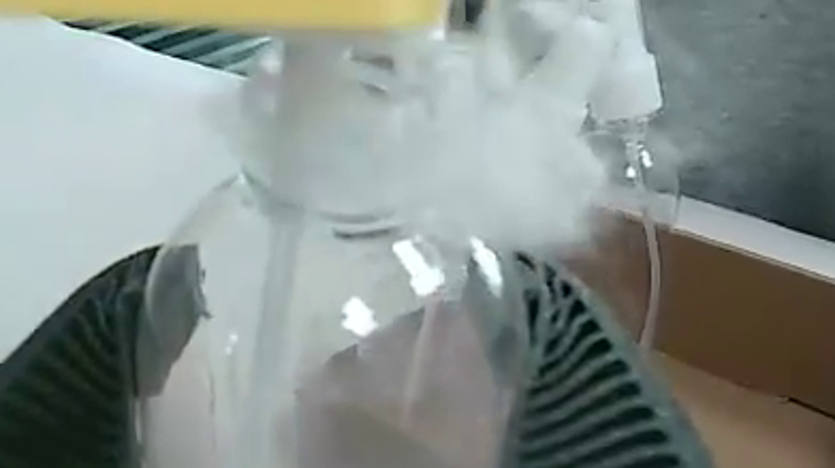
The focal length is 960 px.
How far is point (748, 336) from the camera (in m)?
0.342
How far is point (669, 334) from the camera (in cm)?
36.1
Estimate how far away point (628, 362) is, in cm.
10.1
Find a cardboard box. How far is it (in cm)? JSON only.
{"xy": [827, 392], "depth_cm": 33.1}
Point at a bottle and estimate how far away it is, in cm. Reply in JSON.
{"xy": [325, 424], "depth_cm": 10.2}
